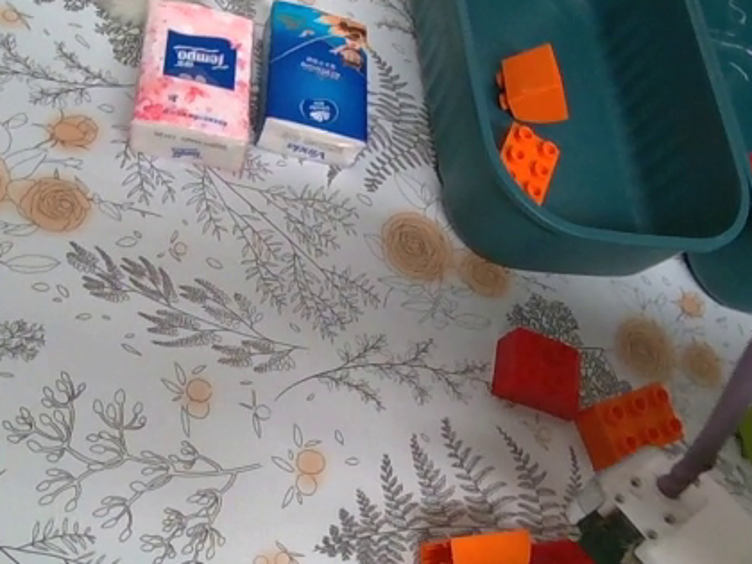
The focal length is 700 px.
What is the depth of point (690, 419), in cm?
39.0
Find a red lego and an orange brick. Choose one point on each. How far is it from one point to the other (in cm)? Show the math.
Red lego: at (536, 366), depth: about 34.3 cm
Orange brick: at (640, 419), depth: about 35.4 cm
Offset across the image: about 6.3 cm
Depth offset = 35.4 - 34.3 = 1.1 cm
Total distance = sqrt(offset across the image^2 + depth offset^2) = sqrt(6.3^2 + 1.1^2) = 6.4 cm
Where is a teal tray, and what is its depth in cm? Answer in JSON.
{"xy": [647, 190], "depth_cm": 42.1}
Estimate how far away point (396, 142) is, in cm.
38.3
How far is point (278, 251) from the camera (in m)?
0.336
